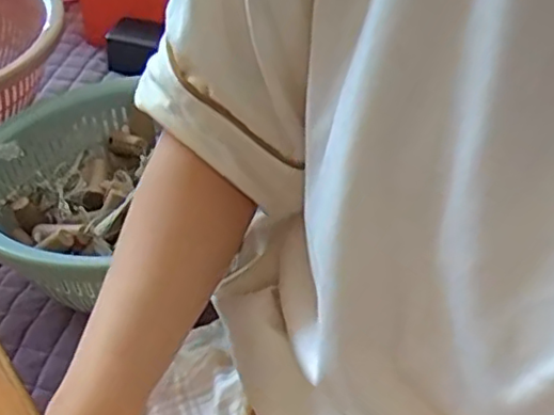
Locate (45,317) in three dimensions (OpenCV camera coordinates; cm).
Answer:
(-19.4, 9.1, 53.5)

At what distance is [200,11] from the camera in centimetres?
32.2

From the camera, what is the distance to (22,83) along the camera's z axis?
62.5 centimetres

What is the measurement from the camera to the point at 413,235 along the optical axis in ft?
0.84

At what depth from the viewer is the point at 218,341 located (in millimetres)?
456

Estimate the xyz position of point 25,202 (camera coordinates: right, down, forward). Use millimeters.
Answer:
(-211, -6, 540)

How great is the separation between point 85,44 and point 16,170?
311 millimetres

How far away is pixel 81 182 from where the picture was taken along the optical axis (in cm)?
56.7

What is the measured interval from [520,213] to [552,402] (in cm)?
5.8

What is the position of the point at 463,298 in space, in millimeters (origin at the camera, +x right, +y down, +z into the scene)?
(59, 31, 239)

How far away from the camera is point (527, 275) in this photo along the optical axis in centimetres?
22.5

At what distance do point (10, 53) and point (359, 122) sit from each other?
2.329 feet

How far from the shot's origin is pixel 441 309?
0.846 ft

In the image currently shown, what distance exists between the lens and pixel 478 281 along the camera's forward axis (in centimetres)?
23.5

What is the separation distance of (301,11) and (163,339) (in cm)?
15.9

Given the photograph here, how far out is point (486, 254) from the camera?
0.760 feet

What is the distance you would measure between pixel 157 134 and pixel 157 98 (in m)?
0.29
